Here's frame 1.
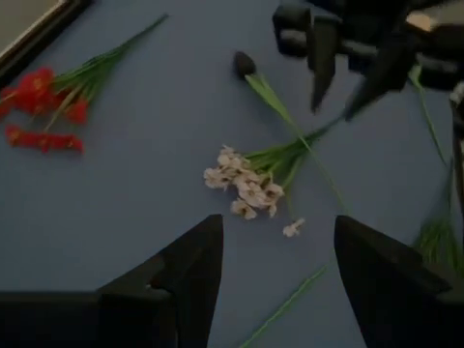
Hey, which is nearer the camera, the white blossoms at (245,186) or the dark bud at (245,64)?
The white blossoms
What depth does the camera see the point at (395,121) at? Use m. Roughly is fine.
~0.59 m
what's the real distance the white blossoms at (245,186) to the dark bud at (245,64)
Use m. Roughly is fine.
~0.23 m
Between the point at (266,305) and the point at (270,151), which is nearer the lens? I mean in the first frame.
The point at (266,305)
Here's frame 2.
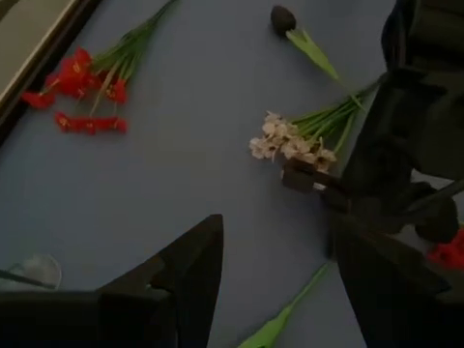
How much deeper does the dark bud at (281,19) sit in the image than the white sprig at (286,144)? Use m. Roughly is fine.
~0.10 m
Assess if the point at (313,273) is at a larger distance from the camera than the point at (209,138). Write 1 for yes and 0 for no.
0
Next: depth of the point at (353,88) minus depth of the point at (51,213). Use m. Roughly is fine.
~0.09 m
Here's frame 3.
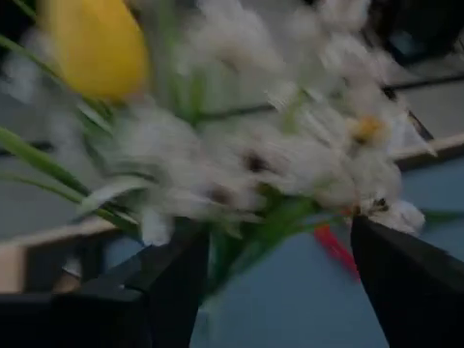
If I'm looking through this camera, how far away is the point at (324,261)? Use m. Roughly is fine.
~0.39 m
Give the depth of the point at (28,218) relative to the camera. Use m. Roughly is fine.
~1.36 m
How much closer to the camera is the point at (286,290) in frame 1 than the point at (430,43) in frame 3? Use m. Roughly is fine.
1.74 m
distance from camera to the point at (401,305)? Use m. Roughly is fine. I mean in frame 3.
~0.07 m
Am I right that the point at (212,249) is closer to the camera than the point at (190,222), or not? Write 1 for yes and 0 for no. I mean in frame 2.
1
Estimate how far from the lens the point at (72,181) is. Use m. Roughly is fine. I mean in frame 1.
~0.40 m
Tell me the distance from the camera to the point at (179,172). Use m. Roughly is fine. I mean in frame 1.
~0.44 m
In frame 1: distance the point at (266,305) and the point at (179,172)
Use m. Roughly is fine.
~0.21 m
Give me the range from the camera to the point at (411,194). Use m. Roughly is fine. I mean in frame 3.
~0.46 m
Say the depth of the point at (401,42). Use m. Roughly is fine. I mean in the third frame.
~2.22 m
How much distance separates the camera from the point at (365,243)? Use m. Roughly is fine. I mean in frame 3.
~0.09 m
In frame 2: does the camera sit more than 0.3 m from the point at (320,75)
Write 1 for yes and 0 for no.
1
